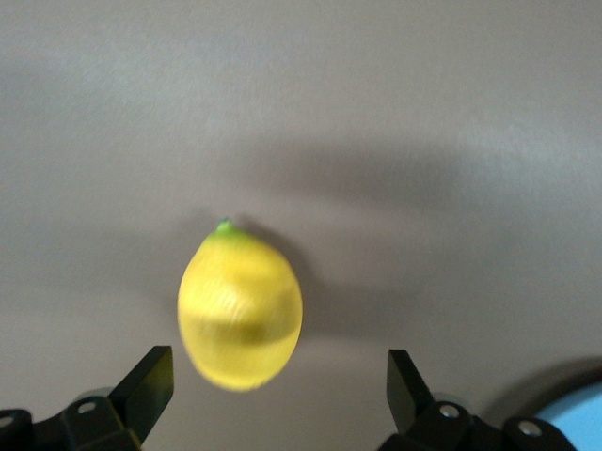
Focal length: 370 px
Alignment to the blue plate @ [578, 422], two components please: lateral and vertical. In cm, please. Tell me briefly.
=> The move is 20.2 cm right and 8.0 cm down.
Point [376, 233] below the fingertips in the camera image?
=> No.
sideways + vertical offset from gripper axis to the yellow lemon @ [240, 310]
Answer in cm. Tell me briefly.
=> Shift 2.0 cm left and 2.3 cm up.
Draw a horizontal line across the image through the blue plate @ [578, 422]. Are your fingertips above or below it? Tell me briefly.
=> In the image, the fingertips are above the blue plate @ [578, 422].
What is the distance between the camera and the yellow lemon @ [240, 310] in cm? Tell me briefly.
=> Depth: 17.3 cm.
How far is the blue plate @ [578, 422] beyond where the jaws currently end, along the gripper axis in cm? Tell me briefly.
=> The blue plate @ [578, 422]: 8.2 cm.
